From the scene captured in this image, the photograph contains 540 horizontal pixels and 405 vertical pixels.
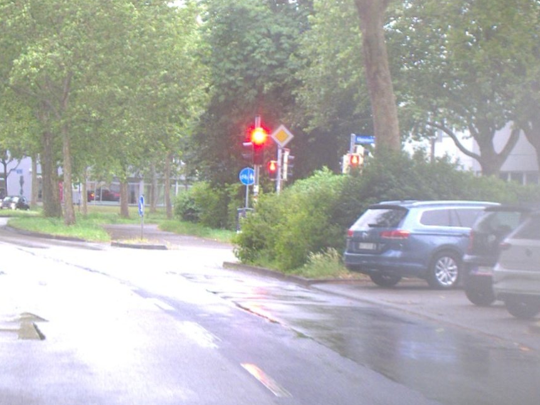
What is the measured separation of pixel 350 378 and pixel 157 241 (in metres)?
46.1

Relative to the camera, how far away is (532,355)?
26.9 m

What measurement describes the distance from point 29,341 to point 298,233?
20.7 meters

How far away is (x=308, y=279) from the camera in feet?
127

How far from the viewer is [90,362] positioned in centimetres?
1768

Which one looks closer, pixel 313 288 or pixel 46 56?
pixel 313 288

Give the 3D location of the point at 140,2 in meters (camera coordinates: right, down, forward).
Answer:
(-4.75, -7.30, 78.97)

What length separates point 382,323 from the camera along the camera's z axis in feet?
116

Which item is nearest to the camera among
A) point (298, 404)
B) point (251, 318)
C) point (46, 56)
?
point (298, 404)

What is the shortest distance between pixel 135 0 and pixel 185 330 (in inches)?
2263

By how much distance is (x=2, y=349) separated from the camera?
62.3 ft

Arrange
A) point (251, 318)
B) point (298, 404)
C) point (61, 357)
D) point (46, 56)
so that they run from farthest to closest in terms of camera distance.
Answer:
point (46, 56), point (251, 318), point (61, 357), point (298, 404)

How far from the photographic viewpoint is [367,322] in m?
35.5

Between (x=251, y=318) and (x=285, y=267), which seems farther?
(x=285, y=267)

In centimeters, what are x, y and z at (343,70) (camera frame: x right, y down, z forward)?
(272, -486, 8001)

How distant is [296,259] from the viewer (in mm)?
40339

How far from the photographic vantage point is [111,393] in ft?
49.1

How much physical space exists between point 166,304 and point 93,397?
11663 millimetres

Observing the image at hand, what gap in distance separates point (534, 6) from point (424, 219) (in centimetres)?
817

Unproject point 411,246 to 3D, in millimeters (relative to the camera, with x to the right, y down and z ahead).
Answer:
(2289, 708, 35077)

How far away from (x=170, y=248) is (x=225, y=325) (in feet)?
128

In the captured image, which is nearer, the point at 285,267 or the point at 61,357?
the point at 61,357

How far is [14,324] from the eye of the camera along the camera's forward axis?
2253cm
